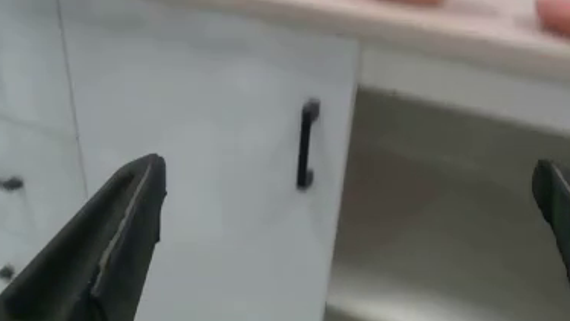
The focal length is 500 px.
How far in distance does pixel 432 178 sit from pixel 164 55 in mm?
604

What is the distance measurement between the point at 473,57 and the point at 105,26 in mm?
437

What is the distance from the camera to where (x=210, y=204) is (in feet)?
2.20

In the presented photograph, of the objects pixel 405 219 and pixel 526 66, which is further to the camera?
pixel 405 219

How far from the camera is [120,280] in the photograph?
9.6cm

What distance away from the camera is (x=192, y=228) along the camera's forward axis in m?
0.70

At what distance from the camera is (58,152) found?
0.78 meters

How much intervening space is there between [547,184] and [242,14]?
1.497 feet

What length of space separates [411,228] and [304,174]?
35.8 cm

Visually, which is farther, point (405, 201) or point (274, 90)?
point (405, 201)

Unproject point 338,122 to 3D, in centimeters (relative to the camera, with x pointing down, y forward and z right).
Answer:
(-4.1, 53.8, 5.7)

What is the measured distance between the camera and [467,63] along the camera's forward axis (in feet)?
1.49

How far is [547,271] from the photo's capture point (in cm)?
75.7

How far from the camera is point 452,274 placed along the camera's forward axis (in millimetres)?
743

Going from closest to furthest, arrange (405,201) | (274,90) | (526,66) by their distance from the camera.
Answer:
(526,66)
(274,90)
(405,201)

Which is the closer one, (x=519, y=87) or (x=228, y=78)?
(x=519, y=87)

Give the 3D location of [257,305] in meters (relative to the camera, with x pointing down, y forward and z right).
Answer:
(0.206, 0.709, -0.040)

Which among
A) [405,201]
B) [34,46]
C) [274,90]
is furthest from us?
[405,201]

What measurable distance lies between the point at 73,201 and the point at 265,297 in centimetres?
34.8

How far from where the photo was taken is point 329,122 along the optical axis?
1.780 feet

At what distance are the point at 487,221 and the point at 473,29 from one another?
0.50 metres

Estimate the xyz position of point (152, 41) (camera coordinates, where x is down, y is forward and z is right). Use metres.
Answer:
(-0.140, 0.607, -0.156)

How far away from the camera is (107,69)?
0.66m
